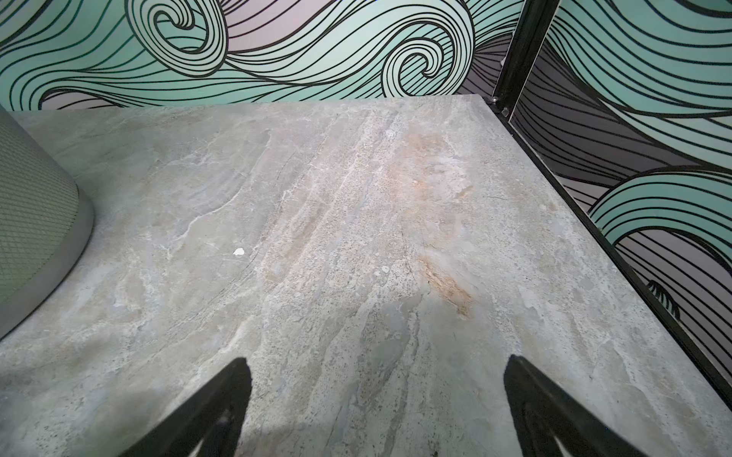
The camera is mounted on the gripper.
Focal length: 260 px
How far is point (127, 146) from where the picture was taken?
A) 0.301 m
B) 0.145 m
A
How far is point (95, 303) from where the picture was taken?
A) 0.185 m
B) 0.333 m
A
Quick one: depth of point (618, 398)?
A) 0.077 m
B) 0.157 m
B
Taking point (150, 308) as the reference, how far behind it is point (234, 222) in depth?
A) 0.036 m
B) 0.026 m
C) 0.018 m
D) 0.051 m
D
Which of point (253, 66) or point (658, 413) is the shorter distance from the camera?
A) point (658, 413)
B) point (253, 66)
A
